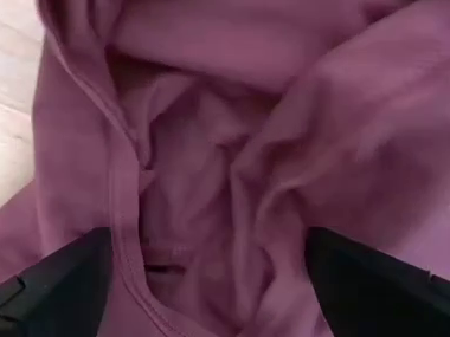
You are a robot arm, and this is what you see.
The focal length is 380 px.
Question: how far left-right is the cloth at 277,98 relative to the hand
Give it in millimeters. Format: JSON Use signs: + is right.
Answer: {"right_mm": 18}

